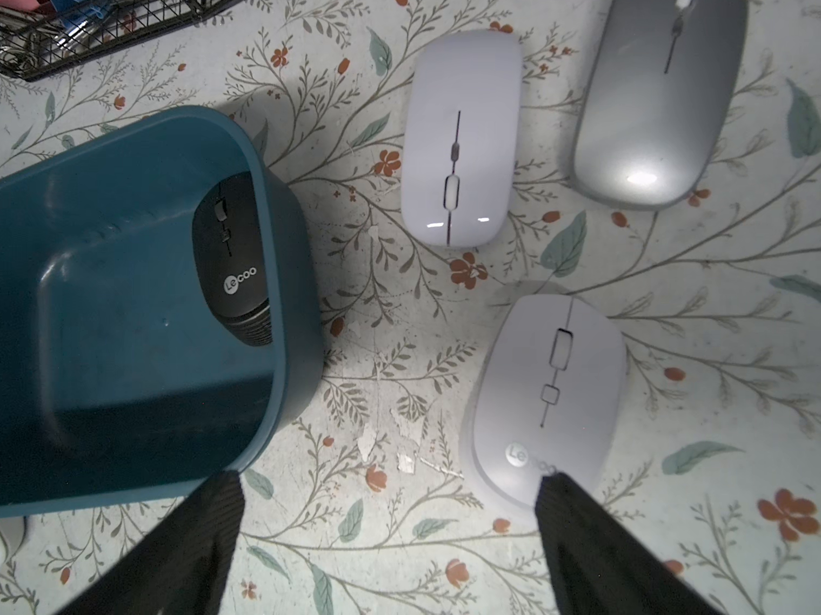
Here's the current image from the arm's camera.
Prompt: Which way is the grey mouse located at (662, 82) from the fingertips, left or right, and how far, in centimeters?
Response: 11.8 to the right

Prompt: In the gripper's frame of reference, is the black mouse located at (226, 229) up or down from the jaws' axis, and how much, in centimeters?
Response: 2.5 up

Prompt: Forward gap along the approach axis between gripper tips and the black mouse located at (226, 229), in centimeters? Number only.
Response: 12.6

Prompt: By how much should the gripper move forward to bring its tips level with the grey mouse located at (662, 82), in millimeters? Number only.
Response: 119

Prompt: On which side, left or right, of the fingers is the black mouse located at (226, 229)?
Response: left

